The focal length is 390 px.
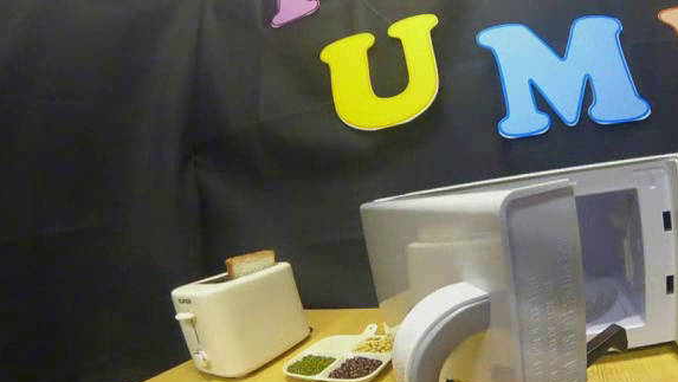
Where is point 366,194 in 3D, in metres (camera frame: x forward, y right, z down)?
(0.884, 0.061, 0.009)

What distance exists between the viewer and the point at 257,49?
108.3 centimetres

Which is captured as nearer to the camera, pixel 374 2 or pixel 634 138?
pixel 634 138

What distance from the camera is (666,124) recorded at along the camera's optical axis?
56.8cm

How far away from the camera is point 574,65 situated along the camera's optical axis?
0.671 metres

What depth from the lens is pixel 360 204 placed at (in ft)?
2.917

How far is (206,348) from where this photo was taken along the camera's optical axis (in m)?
0.522

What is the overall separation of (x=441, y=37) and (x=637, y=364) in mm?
836

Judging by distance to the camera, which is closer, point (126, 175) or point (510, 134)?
point (510, 134)

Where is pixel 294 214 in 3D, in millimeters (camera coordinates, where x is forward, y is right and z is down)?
(969, -114, 65)

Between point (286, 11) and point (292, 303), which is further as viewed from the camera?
point (286, 11)

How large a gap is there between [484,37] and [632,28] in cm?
34.7

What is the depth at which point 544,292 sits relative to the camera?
0.352 ft

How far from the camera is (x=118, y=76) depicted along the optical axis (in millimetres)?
946

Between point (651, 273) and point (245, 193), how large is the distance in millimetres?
942

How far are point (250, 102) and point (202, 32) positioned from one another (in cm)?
43.6

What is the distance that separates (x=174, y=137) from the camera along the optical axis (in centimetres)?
106.1
